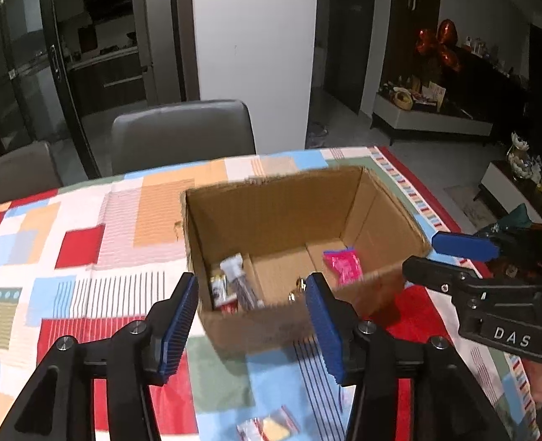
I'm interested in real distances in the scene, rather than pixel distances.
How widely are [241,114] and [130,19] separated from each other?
3156 mm

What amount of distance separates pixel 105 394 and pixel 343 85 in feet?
10.869

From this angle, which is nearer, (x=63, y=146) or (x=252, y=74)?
(x=252, y=74)

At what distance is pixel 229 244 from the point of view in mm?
342

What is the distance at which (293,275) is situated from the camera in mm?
365

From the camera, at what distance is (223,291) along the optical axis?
1.066 feet

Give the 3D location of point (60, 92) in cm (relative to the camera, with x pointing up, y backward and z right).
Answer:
(68.1, -89.3, -110.5)

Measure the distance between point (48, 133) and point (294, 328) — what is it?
171.2 cm

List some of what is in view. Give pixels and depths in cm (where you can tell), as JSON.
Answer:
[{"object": "gold-wrapped candy", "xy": [299, 287]}, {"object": "yellow snack", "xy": [268, 433], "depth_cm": 21.2}, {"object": "open cardboard box", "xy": [280, 196], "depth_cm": 30.6}, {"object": "pink packet", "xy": [343, 265], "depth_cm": 34.8}, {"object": "tablecloth", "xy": [46, 263], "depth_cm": 34.0}]

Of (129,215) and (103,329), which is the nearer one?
(103,329)

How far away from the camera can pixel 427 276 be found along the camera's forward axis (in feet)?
0.447

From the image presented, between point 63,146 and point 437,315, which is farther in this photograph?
point 63,146

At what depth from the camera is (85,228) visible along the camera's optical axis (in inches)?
16.07

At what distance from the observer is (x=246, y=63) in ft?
3.524

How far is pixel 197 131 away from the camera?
1.921 feet

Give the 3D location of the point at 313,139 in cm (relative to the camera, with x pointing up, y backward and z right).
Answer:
(55.0, -169.5, 29.9)

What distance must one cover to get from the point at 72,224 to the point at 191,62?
0.953 meters

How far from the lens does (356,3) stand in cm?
192.4
